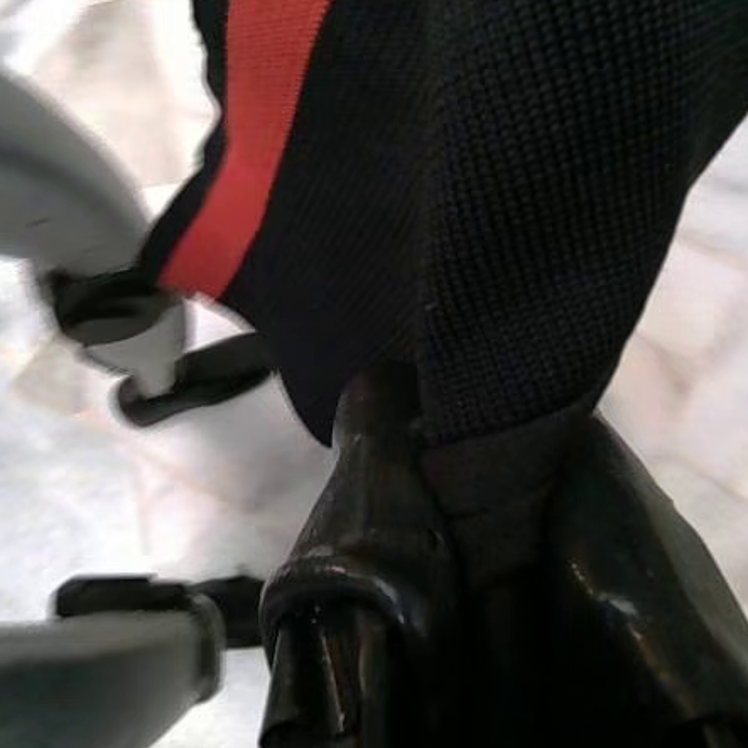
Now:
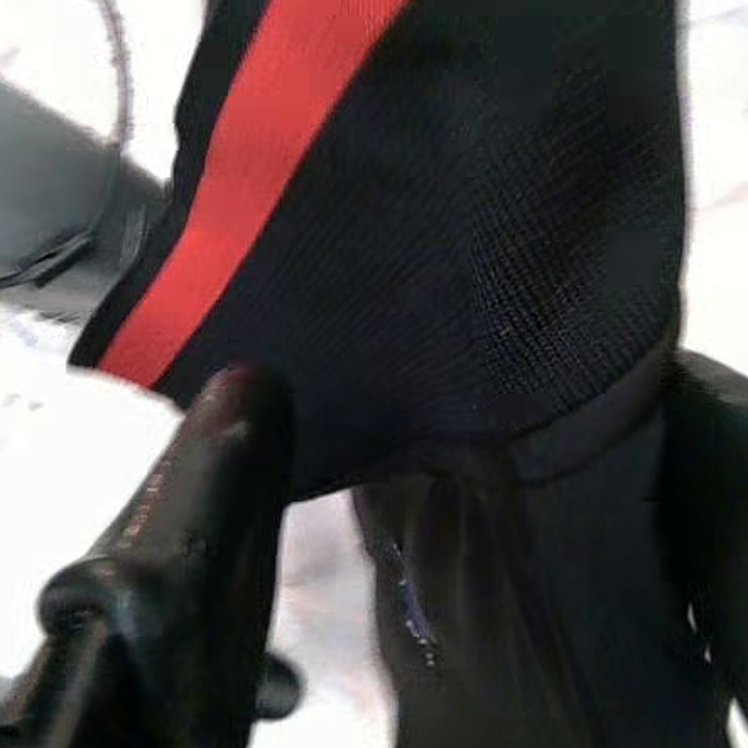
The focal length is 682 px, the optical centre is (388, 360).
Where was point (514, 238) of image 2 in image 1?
moved
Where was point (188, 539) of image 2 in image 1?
on the gripper
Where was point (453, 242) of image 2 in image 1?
moved
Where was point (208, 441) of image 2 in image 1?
on the gripper
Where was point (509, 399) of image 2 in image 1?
moved
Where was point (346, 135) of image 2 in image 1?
moved
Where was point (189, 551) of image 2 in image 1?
on the gripper
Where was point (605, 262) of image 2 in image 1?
moved
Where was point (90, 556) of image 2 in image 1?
on the gripper
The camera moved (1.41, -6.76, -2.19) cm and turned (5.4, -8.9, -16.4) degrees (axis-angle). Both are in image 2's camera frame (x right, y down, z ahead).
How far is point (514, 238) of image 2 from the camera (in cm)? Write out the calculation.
Same point in image 1: it moved, so can't triangulate
Depth ≈ 7.5 cm
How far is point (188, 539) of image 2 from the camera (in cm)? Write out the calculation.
Same point in image 1: it moves with the camera, so can't triangulate
Depth ≈ 6.2 cm
